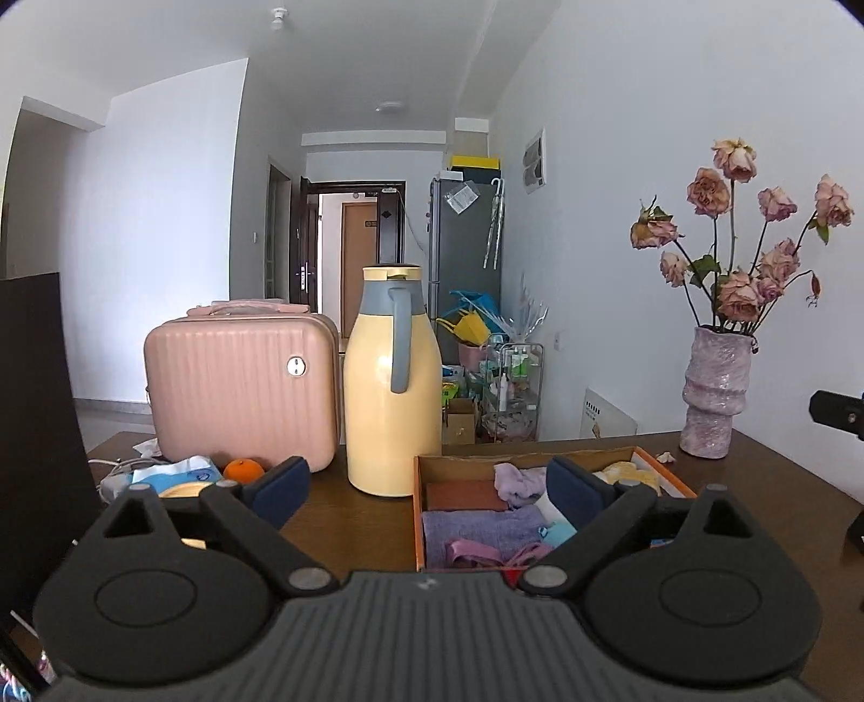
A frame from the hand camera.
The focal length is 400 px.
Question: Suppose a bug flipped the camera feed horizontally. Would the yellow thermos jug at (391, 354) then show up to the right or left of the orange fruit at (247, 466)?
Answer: left

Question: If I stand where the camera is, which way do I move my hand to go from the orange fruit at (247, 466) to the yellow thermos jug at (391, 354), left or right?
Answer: right

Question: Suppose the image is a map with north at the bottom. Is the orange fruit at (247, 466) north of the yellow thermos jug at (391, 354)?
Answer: yes

